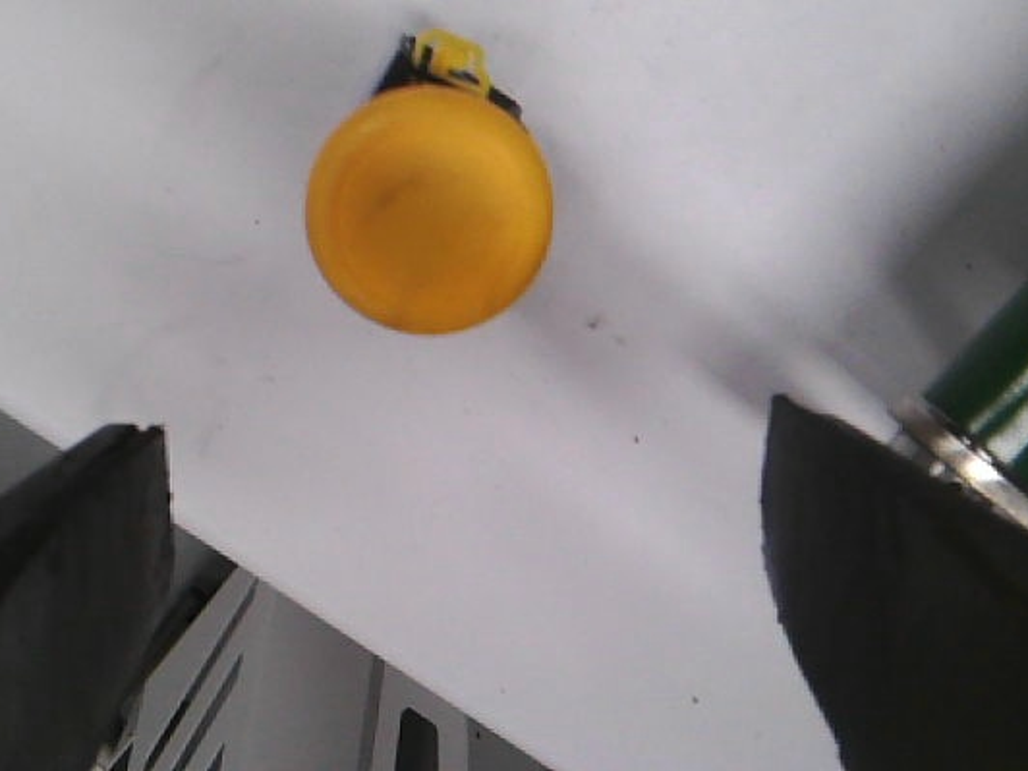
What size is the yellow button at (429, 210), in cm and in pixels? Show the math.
True size ≈ 3.8 cm
Edge pixels: (319, 155), (540, 265)
Size in pixels = √((540 - 319)² + (265 - 155)²) = 247 px
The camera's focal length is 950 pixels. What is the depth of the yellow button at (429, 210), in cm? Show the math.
Depth = focal length · true size / size in pixels = 950 · 3.8 / 247 = 14.6 cm
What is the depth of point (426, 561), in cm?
24.6
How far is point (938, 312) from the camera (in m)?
0.235
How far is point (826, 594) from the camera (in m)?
0.099
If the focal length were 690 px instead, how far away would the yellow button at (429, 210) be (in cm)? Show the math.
Depth = focal length · true size / size in pixels = 690 · 3.8 / 247 = 10.6 cm
